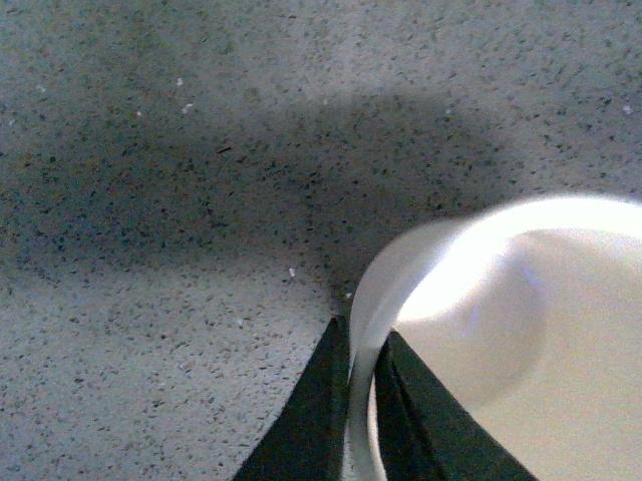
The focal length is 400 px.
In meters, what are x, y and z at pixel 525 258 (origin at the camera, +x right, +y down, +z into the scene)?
(0.077, 0.004, 0.151)

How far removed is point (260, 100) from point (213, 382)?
0.119m

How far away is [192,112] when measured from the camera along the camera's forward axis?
6.39 inches

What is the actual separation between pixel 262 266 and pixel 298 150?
1.94 inches

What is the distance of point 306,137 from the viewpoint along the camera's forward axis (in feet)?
0.531

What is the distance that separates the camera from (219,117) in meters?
0.162

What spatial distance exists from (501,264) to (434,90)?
0.074m

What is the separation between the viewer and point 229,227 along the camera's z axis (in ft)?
0.542

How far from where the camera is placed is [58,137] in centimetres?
16.4

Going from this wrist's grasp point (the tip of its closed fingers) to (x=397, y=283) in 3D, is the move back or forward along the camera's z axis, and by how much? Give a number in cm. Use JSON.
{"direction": "back", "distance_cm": 1.9}

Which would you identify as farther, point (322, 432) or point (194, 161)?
point (194, 161)

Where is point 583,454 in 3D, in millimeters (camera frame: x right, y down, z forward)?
(80, 63, 120)

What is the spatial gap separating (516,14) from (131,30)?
155 mm

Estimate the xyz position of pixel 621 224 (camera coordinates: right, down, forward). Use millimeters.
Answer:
(63, -5, 83)

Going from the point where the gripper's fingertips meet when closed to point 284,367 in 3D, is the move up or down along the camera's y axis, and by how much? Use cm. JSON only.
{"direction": "down", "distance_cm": 2.9}

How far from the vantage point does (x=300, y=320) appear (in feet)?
0.546

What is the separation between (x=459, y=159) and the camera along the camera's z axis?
0.161 metres

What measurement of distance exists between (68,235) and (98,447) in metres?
0.093

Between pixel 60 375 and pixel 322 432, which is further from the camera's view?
pixel 60 375

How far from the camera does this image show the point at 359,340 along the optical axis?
88mm

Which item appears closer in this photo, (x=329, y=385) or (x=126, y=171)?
(x=329, y=385)

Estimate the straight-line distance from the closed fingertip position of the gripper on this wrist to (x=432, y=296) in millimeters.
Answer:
73

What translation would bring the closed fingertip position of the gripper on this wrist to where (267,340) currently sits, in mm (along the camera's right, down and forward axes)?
(-31, 18, 66)

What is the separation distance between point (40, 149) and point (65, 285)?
0.057m

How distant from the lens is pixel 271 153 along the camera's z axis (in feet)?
0.534
